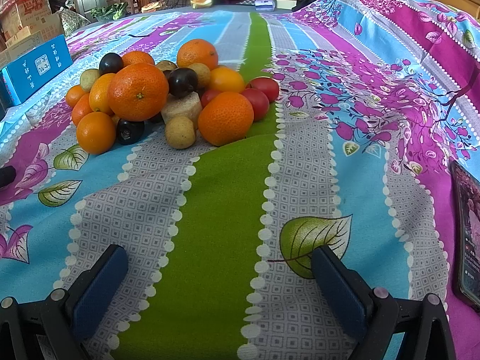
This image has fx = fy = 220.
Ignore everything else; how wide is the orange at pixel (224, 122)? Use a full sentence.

The span of the orange at pixel (224, 122) from edge to edge is 4.2 centimeters.

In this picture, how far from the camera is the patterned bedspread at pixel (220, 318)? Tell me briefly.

The patterned bedspread is at a depth of 8.3 centimeters.

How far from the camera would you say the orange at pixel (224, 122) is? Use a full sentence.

The z-distance from the camera to the orange at pixel (224, 122) is 14.3 centimeters.

